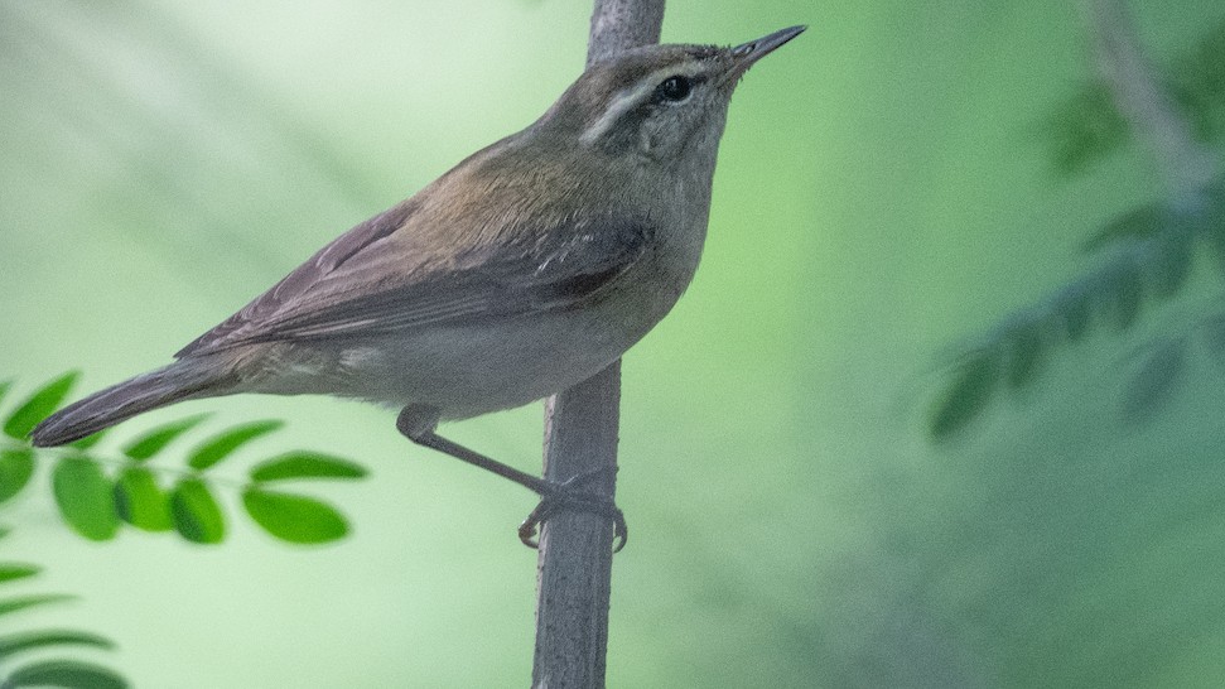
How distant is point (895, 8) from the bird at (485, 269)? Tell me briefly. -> About 0.087 metres.
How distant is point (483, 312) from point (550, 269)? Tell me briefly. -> About 0.012 metres.
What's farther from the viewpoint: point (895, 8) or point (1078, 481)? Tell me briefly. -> Point (895, 8) is further away.
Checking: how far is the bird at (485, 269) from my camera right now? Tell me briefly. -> Somewhere near 0.296 metres.
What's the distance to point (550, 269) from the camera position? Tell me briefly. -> 0.296 metres, roughly.
